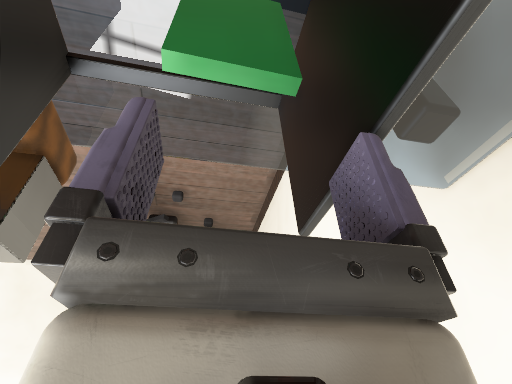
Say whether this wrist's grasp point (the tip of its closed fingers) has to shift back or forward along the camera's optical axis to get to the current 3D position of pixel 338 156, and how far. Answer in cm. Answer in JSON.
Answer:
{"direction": "forward", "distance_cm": 2.5}

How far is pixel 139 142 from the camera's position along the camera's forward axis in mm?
94

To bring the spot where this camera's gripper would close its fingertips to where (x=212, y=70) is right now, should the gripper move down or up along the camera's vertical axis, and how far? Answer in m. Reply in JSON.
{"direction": "up", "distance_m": 0.047}

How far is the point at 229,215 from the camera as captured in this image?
1976 mm

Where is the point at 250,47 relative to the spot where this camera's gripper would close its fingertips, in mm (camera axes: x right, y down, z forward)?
(-4, -69, 34)

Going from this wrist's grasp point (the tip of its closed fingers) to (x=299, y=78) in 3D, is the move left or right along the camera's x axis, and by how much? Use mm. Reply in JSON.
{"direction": "right", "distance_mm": 26}

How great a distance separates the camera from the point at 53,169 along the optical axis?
1.017ft

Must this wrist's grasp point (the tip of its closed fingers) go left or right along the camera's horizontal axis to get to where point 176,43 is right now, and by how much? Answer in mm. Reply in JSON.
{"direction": "left", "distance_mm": 44}

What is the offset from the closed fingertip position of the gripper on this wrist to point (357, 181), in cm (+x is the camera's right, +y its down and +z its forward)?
(4.6, 1.7, -1.1)

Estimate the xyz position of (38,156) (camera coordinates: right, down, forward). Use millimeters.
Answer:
(-235, -38, 281)

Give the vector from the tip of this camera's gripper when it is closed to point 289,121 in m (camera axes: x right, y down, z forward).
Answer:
(0.033, -0.048, 0.128)

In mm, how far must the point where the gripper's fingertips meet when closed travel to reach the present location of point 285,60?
72

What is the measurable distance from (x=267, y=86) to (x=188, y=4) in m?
0.09

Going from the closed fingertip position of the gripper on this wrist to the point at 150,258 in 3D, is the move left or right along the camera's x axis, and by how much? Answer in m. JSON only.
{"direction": "left", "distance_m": 0.025}

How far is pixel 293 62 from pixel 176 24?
0.08 metres

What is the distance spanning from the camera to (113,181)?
3.13 inches

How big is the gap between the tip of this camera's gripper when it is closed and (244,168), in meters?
1.45

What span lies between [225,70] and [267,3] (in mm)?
124

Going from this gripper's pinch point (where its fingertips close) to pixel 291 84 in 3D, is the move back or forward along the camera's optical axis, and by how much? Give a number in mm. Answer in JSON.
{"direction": "forward", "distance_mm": 27}

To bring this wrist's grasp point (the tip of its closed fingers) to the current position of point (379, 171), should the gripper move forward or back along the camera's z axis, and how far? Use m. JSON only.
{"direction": "back", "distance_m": 0.024}
